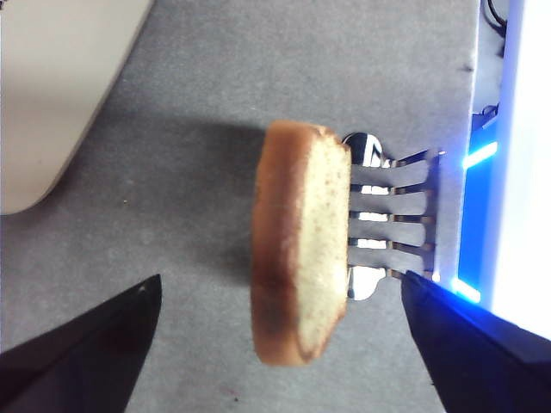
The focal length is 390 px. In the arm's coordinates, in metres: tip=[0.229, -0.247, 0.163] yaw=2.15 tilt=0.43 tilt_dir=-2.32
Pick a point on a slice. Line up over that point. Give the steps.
Slice: at (297, 245)
Where the gripper would land: (308, 260)
Error right in the image ≈ 0.002 m
Error up in the image ≈ 0.016 m
Image right, in the arm's axes = (cos(yaw), sin(yaw)) = (cos(2.15), sin(2.15)) = (-0.547, 0.837)
Image up, in the arm's axes = (-sin(yaw), cos(yaw)) = (-0.837, -0.547)
Move = error right × image right + error up × image up = 0.002 × (-0.547, 0.837) + 0.016 × (-0.837, -0.547) = (-0.014, -0.007) m
Goal = tip + move = (0.229, -0.247) + (-0.014, -0.007) = (0.215, -0.254) m
Distance to move = √((-0.014)² + (-0.007)²) = 0.016 m
Lined up before the move (within 0.02 m)? 0.016 < 0.02, so yes
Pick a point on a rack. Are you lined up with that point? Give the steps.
Rack: at (396, 216)
Where the gripper would land: (308, 260)
Error right in the image ≈ 0.062 m
Error up in the image ≈ 0.030 m
Image right, in the arm's axes = (cos(yaw), sin(yaw)) = (cos(2.15), sin(2.15)) = (-0.547, 0.837)
Image up, in the arm's axes = (-sin(yaw), cos(yaw)) = (-0.837, -0.547)
Move = error right × image right + error up × image up = 0.062 × (-0.547, 0.837) + 0.030 × (-0.837, -0.547) = (-0.059, 0.035) m
Goal = tip + move = (0.229, -0.247) + (-0.059, 0.035) = (0.170, -0.212) m
Distance to move = √((-0.059)² + 0.035²) = 0.069 m
Lined up (within 0.02 m)? 0.069 ≥ 0.02, so no
